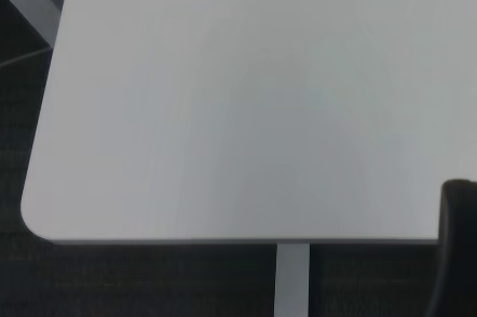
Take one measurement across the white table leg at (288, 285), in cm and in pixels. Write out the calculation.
Actual span ~ 6.2 cm
Edge pixels: (276, 285), (308, 286)
Apparent span = sqrt((308 - 276)**2 + (286 - 285)**2) = 32 px
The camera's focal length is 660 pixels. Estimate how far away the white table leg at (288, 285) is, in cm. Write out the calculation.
Distance from the camera = focal length * actual span / apparent span = 660 * 6.2 / 32 = 127.9 cm
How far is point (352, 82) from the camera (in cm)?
53.3
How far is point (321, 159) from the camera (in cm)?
50.6
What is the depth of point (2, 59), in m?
1.543
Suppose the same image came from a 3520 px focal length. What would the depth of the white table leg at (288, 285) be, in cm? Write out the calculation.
Distance from the camera = focal length * actual span / apparent span = 3520 * 6.2 / 32 = 682.0 cm
